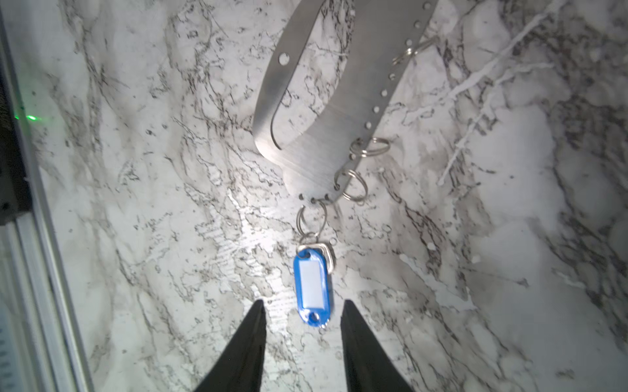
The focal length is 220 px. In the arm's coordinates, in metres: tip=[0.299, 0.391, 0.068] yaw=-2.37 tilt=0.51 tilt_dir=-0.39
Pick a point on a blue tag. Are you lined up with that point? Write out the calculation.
Blue tag: at (310, 264)
Where the gripper would land: (319, 270)
Gap right in the image: about -0.005 m
Gap up in the image: about 0.003 m
Image right, in the arm's axes = (cos(yaw), sin(yaw)) = (cos(-2.37), sin(-2.37)) = (-0.717, -0.697)
Image up, in the arm's axes = (-sin(yaw), cos(yaw)) = (0.697, -0.717)
Move = gap right * image right + gap up * image up = -0.005 * (-0.717, -0.697) + 0.003 * (0.697, -0.717) = (0.006, 0.001) m
New position = tip + move = (0.299, 0.391) + (0.006, 0.001) = (0.305, 0.392) m
Length of the move = sqrt(0.006^2 + 0.001^2) = 0.006 m
Lined up (within 0.02 m)? 0.006 < 0.02, so yes
